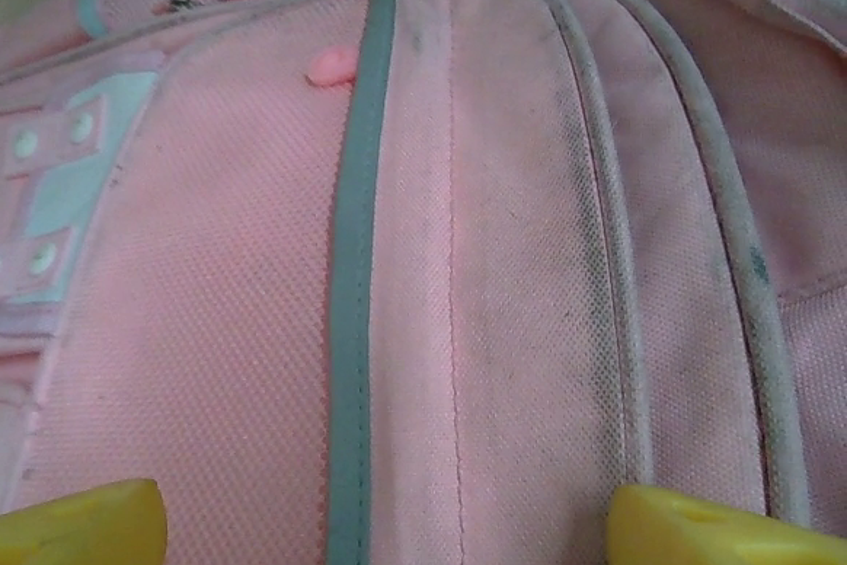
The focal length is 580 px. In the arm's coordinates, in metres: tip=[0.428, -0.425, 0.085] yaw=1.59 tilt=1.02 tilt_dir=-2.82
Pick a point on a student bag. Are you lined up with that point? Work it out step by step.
Student bag: pixel (498, 318)
Where the gripper would land, going straight down: (416, 523)
Error right in the picture ≈ 0.019 m
Error up in the picture ≈ 0.039 m
Picture right, in the arm's axes = (cos(yaw), sin(yaw)) = (cos(1.59), sin(1.59)) = (-0.019, 1.000)
Picture up, in the arm's axes = (-sin(yaw), cos(yaw)) = (-1.000, -0.019)
Move = error right × picture right + error up × picture up = 0.019 × (-0.019, 1.000) + 0.039 × (-1.000, -0.019) = (-0.039, 0.018) m
Goal = tip + move = (0.428, -0.425) + (-0.039, 0.018) = (0.389, -0.407) m
Length of the move = √((-0.039)² + 0.018²) = 0.043 m
Lined up (within 0.02 m)? 0.043 ≥ 0.02, so no
